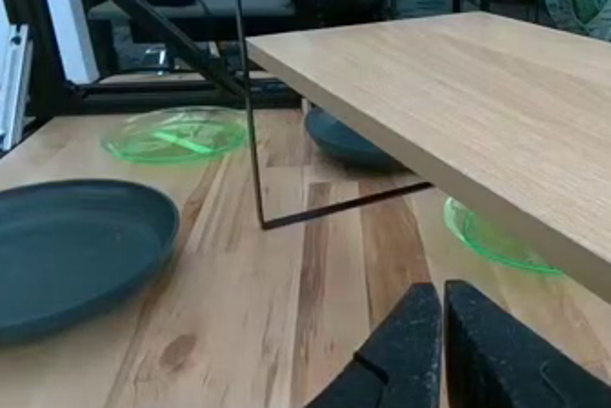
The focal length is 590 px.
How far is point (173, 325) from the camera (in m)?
0.358
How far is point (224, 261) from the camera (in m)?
0.421
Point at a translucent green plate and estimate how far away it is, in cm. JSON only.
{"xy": [177, 133], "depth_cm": 65.6}
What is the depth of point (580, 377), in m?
0.068
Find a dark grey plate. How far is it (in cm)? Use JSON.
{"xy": [15, 265], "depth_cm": 40.7}
